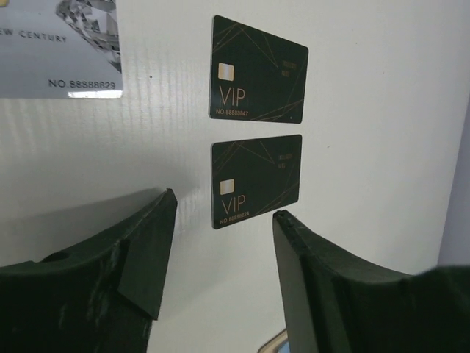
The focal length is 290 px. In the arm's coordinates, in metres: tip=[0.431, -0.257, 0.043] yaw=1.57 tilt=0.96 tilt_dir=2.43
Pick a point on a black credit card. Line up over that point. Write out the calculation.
Black credit card: pixel (255, 172)
Where the gripper would land: (199, 206)
Error right in the picture: about 0.045 m
Error up in the picture: about 0.014 m
Picture right, in the arm's axes = (cos(yaw), sin(yaw)) = (cos(1.57), sin(1.57)) = (0.001, 1.000)
Picture up, in the arm's axes = (-sin(yaw), cos(yaw)) = (-1.000, 0.001)
Move = error right * picture right + error up * picture up = 0.045 * (0.001, 1.000) + 0.014 * (-1.000, 0.001) = (-0.014, 0.045) m
Goal = tip + move = (0.431, -0.257) + (-0.014, 0.045) = (0.417, -0.212) m
Distance to move = sqrt((-0.014)^2 + 0.045^2) = 0.047 m
Lined up already (within 0.02 m)? 0.047 >= 0.02, so no
